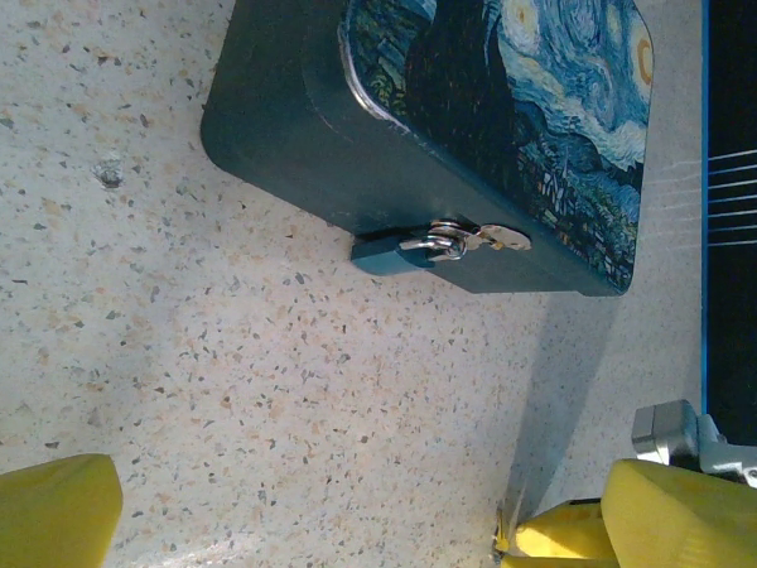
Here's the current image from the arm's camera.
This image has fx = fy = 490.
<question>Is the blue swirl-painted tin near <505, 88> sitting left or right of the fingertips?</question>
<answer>right</answer>
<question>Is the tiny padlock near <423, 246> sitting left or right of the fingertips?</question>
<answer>right</answer>
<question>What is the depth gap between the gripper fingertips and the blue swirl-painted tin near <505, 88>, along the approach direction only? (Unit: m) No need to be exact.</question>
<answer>0.09 metres</answer>
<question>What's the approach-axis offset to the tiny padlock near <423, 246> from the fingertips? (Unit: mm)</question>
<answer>101 millimetres</answer>
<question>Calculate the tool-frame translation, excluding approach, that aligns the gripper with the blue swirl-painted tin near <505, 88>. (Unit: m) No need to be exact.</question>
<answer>right: 0.04 metres / up: 0.06 metres</answer>
